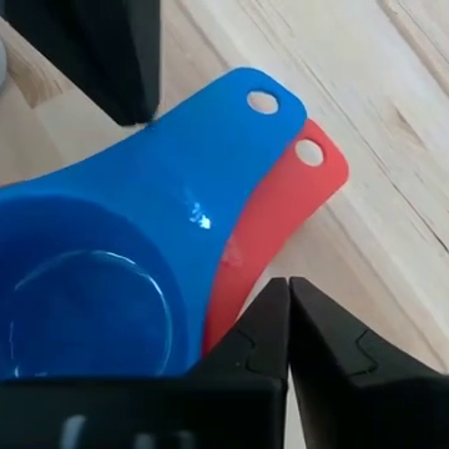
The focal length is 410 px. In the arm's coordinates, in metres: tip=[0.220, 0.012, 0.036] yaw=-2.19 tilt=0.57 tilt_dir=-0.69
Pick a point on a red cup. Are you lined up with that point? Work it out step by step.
Red cup: pixel (275, 218)
Spot straight below the gripper: (271, 301)
Gap right in the picture ≈ -0.004 m
Gap up in the picture ≈ 0.022 m
Picture right, in the arm's axes = (cos(yaw), sin(yaw)) = (cos(-2.19), sin(-2.19)) = (-0.580, -0.814)
Picture up, in the arm's axes = (-sin(yaw), cos(yaw)) = (0.814, -0.580)
Move = gap right × picture right + gap up × picture up = -0.004 × (-0.580, -0.814) + 0.022 × (0.814, -0.580) = (0.020, -0.010) m
Goal = tip + move = (0.220, 0.012) + (0.020, -0.010) = (0.240, 0.002) m
Distance to move = √(0.020² + (-0.010)²) = 0.022 m
Lined up (within 0.02 m)? 0.022 ≥ 0.02, so no
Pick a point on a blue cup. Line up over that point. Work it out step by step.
Blue cup: pixel (33, 306)
Spot straight below the gripper: (271, 301)
Gap right in the picture ≈ -0.081 m
Gap up in the picture ≈ -0.002 m
Picture right, in the arm's axes = (cos(yaw), sin(yaw)) = (cos(-2.19), sin(-2.19)) = (-0.580, -0.814)
Picture up, in the arm's axes = (-sin(yaw), cos(yaw)) = (0.814, -0.580)
Move = gap right × picture right + gap up × picture up = -0.081 × (-0.580, -0.814) + (-0.002) × (0.814, -0.580) = (0.045, 0.067) m
Goal = tip + move = (0.220, 0.012) + (0.045, 0.067) = (0.265, 0.079) m
Distance to move = √(0.045² + 0.067²) = 0.081 m
Lined up already (within 0.02 m)? 0.081 ≥ 0.02, so no
